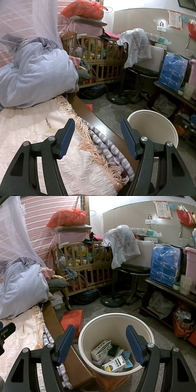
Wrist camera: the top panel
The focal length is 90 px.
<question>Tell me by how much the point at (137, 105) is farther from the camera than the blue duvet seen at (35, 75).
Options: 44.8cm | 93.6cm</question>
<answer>93.6cm</answer>
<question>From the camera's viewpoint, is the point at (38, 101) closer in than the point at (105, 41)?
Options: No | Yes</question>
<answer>Yes</answer>
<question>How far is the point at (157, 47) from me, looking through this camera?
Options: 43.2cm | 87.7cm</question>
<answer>87.7cm</answer>
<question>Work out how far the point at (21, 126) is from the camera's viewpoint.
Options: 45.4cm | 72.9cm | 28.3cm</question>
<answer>28.3cm</answer>
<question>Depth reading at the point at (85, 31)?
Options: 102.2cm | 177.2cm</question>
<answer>102.2cm</answer>
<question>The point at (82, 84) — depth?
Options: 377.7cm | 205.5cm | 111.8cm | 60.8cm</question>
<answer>111.8cm</answer>
